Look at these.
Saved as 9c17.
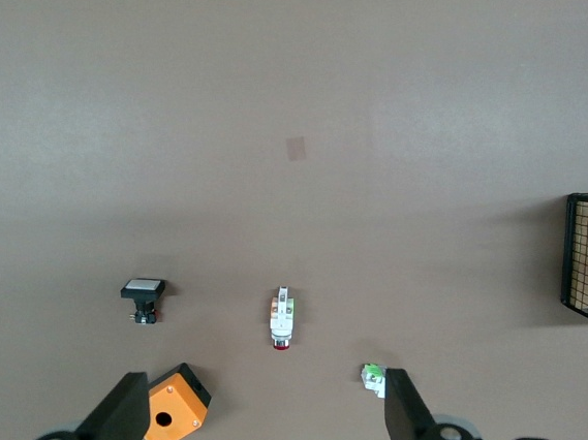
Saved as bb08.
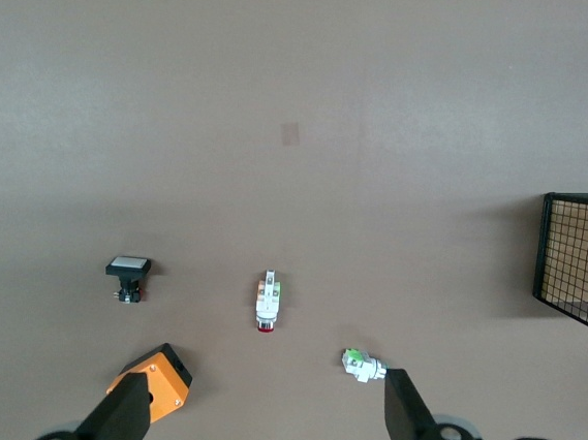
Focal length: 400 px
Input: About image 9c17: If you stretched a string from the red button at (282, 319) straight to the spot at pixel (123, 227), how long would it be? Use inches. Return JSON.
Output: {"answer_in": 9.9}
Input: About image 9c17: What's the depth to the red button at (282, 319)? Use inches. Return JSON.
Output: {"answer_in": 20.8}
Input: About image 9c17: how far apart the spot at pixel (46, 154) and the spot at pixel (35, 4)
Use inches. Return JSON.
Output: {"answer_in": 7.4}
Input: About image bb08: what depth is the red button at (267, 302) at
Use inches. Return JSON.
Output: {"answer_in": 21.1}
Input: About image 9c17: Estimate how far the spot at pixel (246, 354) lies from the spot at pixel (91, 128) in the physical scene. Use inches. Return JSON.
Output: {"answer_in": 14.8}
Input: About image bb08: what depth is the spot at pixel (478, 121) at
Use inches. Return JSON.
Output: {"answer_in": 21.6}
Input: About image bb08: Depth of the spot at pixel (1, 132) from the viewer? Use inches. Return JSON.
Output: {"answer_in": 20.5}
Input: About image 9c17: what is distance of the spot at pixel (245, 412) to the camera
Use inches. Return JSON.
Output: {"answer_in": 23.1}
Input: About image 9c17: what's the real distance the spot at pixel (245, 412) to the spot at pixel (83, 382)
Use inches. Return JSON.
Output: {"answer_in": 9.6}
